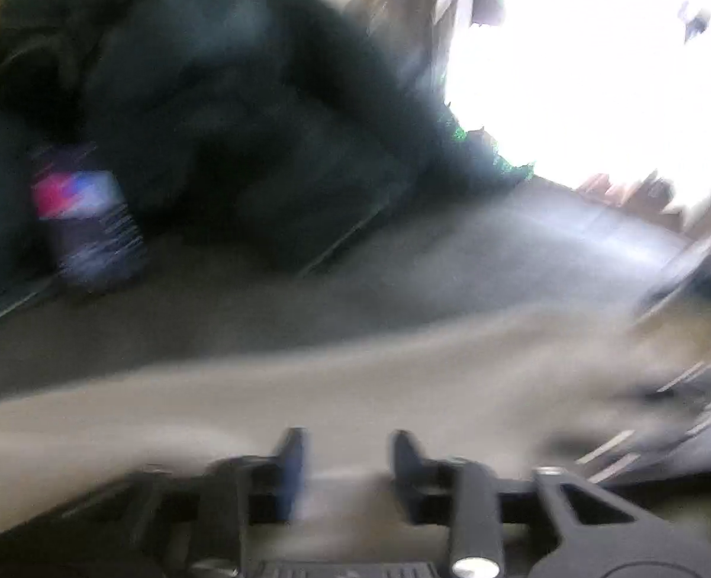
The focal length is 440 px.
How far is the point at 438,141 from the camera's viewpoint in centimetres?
58.6

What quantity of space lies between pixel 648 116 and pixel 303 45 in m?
2.659

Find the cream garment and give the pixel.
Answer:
[283,395]

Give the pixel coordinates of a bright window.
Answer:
(579, 51)

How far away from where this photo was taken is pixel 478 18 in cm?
200.3

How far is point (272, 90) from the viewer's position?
16.64 inches

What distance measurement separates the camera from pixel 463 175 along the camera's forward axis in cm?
76.4

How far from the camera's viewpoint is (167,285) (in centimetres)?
31.5

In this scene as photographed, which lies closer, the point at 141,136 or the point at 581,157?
the point at 141,136

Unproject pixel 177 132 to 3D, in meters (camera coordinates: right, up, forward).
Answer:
(-0.165, 0.151, 0.373)

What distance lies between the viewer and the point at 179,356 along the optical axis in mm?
232

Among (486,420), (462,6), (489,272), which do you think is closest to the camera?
(486,420)

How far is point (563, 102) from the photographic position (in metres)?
2.275

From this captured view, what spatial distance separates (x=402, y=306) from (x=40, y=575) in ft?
1.056

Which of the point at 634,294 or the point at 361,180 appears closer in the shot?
the point at 361,180

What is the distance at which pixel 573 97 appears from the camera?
2.251 metres

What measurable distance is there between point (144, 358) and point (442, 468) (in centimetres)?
18.7

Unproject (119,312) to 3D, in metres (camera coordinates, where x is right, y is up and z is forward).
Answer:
(-0.160, -0.012, 0.268)

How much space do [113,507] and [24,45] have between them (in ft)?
1.724
